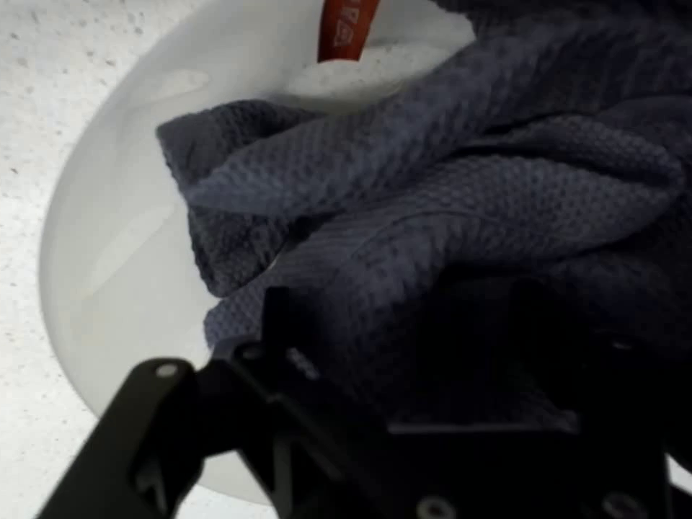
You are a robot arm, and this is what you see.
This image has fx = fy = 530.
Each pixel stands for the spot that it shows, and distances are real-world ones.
Question: Tell me how far it is between pixel [384, 359] and pixel [667, 230].
Answer: 3.3 inches

Question: Tell me how far it is between pixel [90, 27] and pixel [271, 192].
Answer: 3.9 inches

Question: Tell me how far it is between pixel [658, 261] and pixel [52, 148].
Answer: 8.2 inches

Question: In this picture, how far from the camera is pixel [271, 192]?
Answer: 5.2 inches

Question: Is pixel [667, 230] farther from the camera than pixel [52, 148]? True or false?
Answer: false

Question: Is pixel [659, 323] less than 10 inches out from the lens? True or false?
Answer: true

